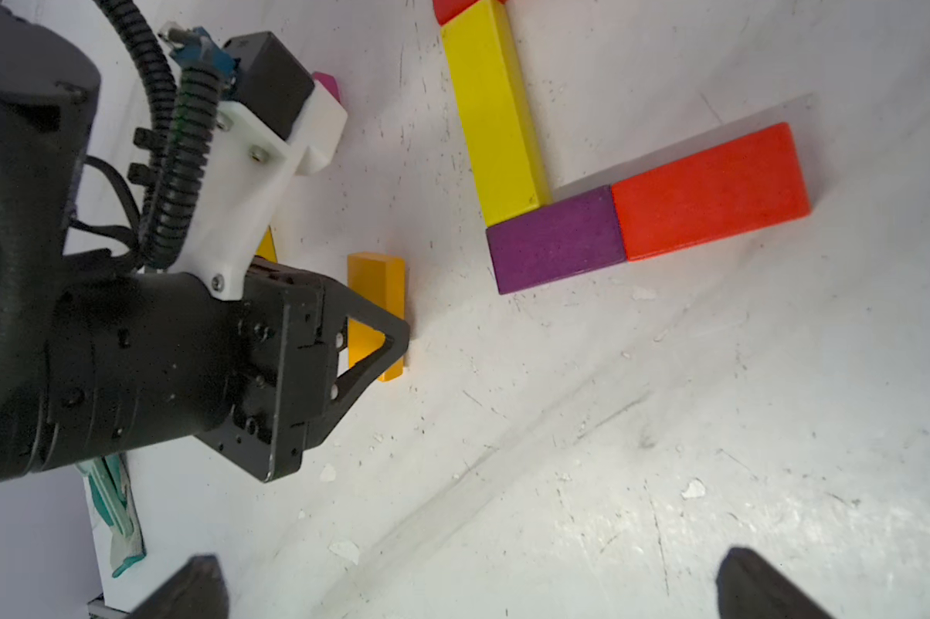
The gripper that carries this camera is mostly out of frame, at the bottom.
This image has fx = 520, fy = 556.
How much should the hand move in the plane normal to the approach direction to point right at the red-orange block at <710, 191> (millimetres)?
84 mm right, 33 mm up
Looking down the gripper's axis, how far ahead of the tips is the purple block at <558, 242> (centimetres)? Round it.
14 cm
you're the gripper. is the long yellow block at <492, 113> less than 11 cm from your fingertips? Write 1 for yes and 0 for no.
0
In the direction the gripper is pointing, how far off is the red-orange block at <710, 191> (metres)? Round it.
0.12 m
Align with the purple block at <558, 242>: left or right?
Right
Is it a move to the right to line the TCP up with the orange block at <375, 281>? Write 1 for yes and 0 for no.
0
